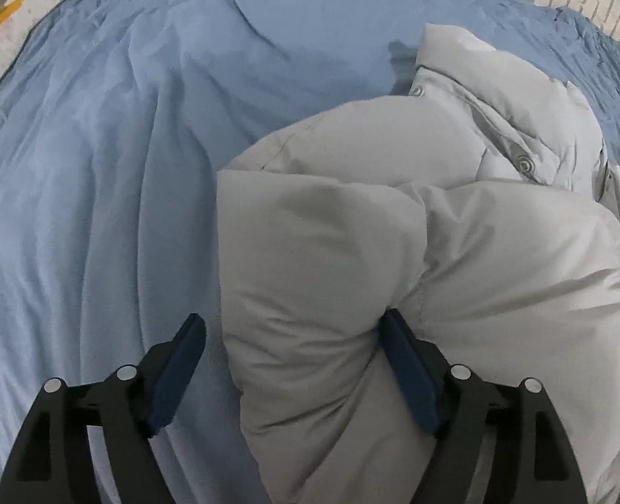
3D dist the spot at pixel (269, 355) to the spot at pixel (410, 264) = 0.062 metres
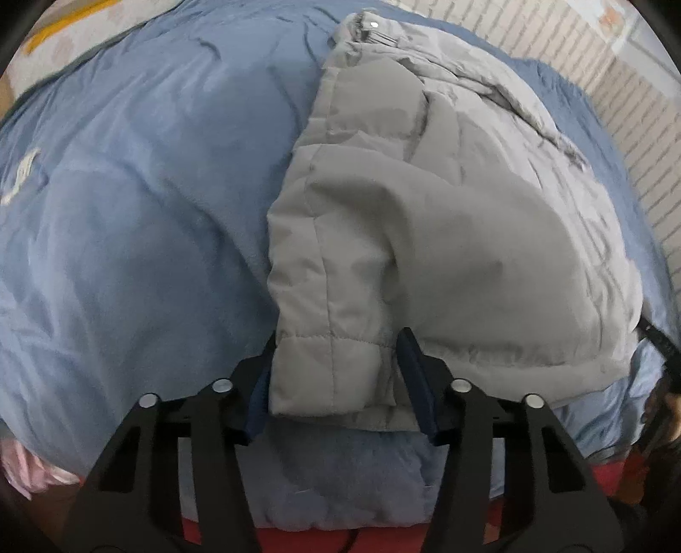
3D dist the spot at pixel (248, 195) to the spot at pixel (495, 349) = 0.165 metres
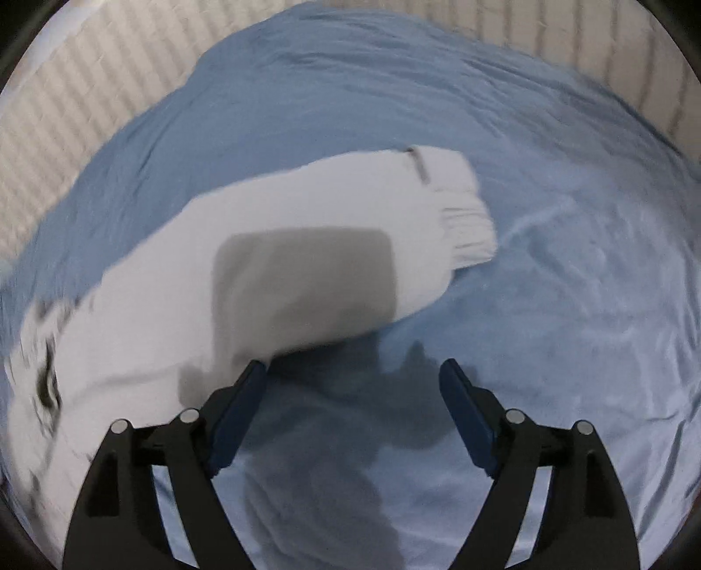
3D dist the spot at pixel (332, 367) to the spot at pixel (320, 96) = 0.356 metres
